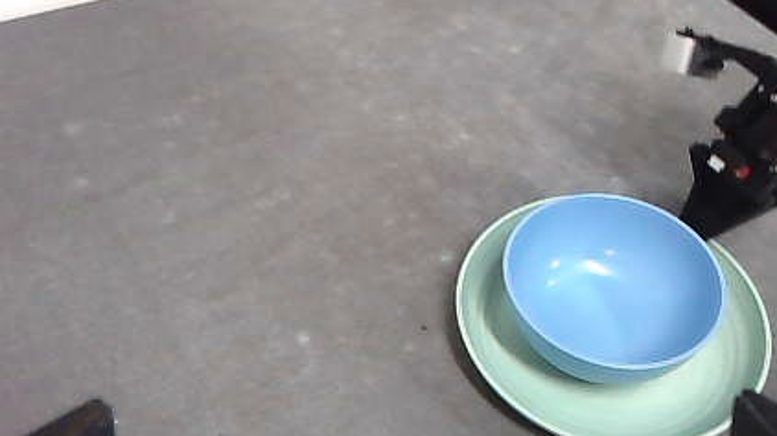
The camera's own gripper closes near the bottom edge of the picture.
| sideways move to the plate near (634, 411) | Right 12.5 cm. |
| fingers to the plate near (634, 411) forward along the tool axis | 32.9 cm. |
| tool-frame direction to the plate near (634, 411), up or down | Down. |
